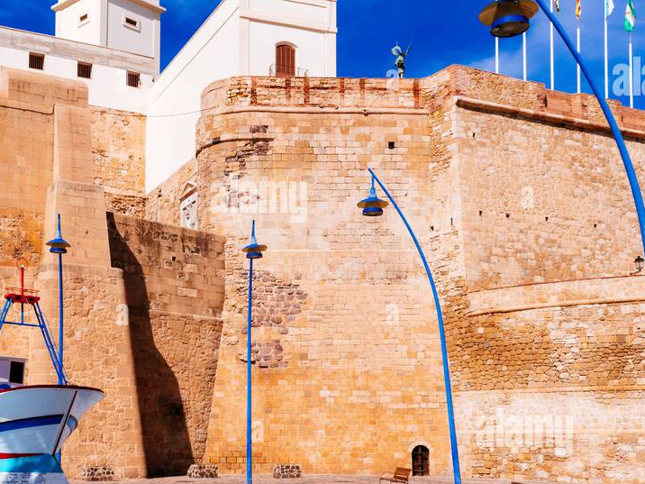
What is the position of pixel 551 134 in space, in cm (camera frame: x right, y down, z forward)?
(729, -342, 3168)

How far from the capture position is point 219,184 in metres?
29.9

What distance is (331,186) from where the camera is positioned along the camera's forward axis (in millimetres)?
29752

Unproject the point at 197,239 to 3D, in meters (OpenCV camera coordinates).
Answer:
(-3.72, -0.08, 28.93)

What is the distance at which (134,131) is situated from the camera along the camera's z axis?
37069mm

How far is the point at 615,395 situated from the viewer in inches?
988

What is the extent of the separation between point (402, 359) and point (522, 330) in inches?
145

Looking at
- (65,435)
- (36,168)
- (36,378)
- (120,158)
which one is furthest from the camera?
(120,158)

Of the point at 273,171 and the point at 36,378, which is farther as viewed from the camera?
the point at 273,171

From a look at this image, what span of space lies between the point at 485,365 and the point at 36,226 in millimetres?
13224

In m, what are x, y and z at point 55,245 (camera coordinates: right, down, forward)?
(-5.84, 0.08, 21.02)

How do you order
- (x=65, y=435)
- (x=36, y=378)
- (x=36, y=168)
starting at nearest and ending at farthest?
1. (x=65, y=435)
2. (x=36, y=378)
3. (x=36, y=168)

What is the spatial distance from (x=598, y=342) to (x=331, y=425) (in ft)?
25.1

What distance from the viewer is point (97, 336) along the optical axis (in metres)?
24.9

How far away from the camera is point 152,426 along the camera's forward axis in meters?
26.8

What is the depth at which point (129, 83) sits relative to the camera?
130 feet

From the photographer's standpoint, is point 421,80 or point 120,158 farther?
point 120,158

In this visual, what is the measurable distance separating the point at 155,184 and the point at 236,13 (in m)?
7.18

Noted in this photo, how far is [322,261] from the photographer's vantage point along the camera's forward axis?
29.2 metres

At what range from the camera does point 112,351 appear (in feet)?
82.3

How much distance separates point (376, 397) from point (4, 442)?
14.7m

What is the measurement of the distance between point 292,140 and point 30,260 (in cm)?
867

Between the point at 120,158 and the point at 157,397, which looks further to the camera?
the point at 120,158
